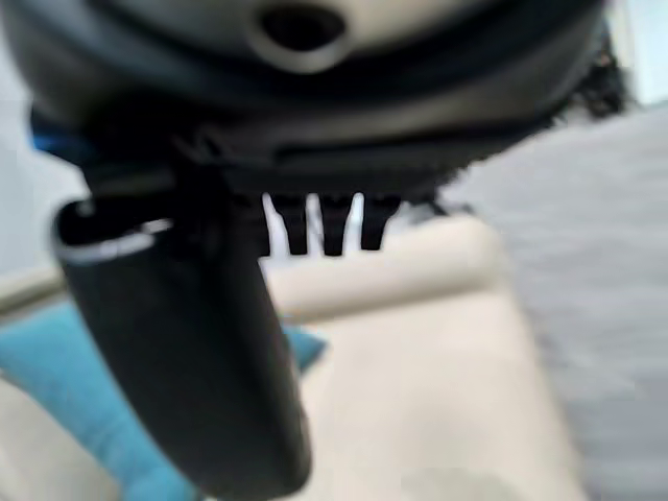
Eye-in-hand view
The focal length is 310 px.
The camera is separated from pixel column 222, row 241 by 2.5 in.
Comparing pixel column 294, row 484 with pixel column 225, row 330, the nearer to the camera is pixel column 225, row 330.
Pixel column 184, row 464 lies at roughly 3.3 in from the camera.
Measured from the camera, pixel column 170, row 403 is 2.8 in away.
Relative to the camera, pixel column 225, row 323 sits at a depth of 2.6 in.
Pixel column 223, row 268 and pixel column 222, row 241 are 0.2 in apart.
